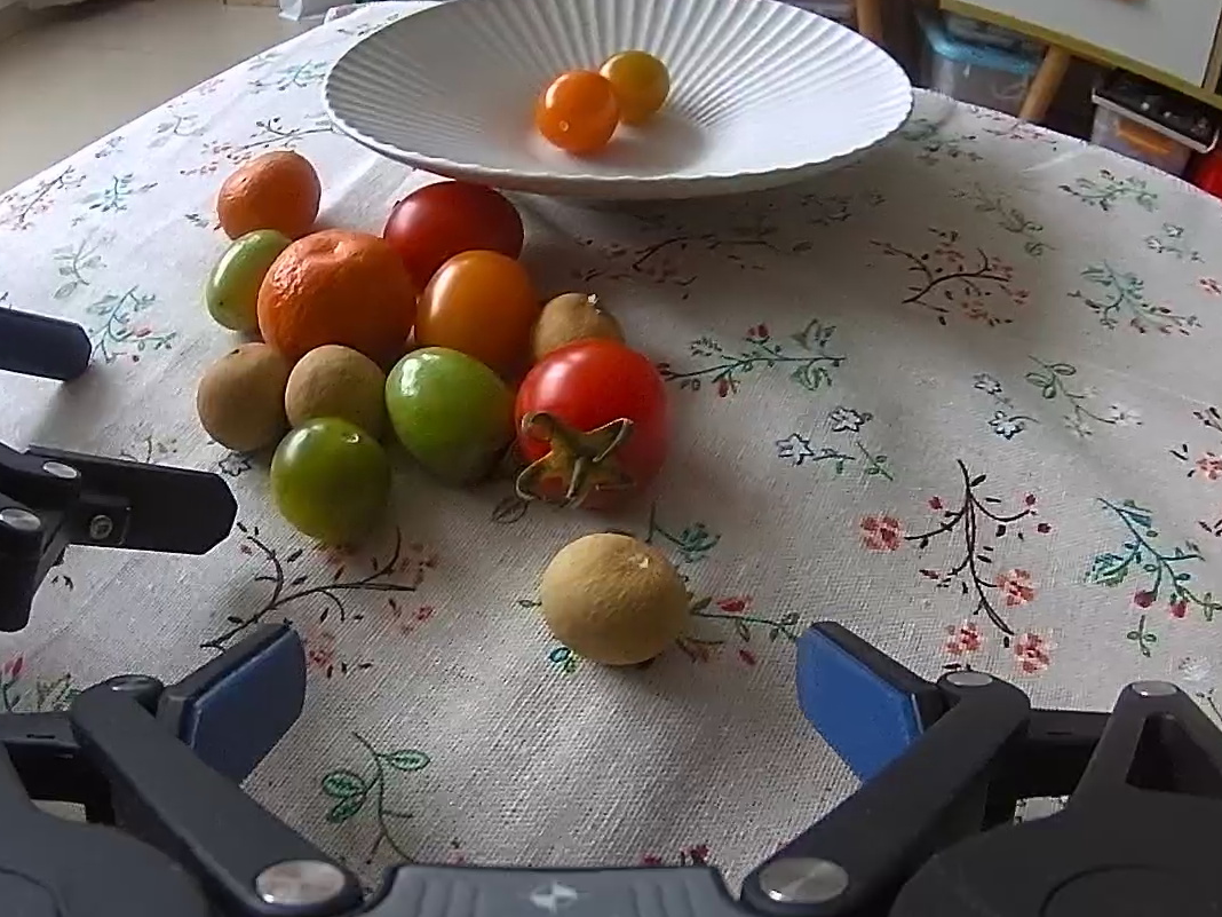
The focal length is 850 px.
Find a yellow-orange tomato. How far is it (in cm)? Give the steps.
Pixel: (477, 306)
Edges: (426, 287), (532, 326)
Size in the image = sqrt((532 - 426)**2 + (326 - 287)**2) = 113 px
True size ~ 2.9 cm
Distance from the camera = focal length * true size / size in the image = 850 * 2.9 / 113 = 21.8 cm
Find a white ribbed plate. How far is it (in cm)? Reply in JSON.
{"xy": [783, 94], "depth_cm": 29.6}
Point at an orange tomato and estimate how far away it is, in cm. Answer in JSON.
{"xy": [579, 115], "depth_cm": 28.1}
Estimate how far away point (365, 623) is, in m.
0.171
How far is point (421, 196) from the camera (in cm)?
23.3
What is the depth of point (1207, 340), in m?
0.226
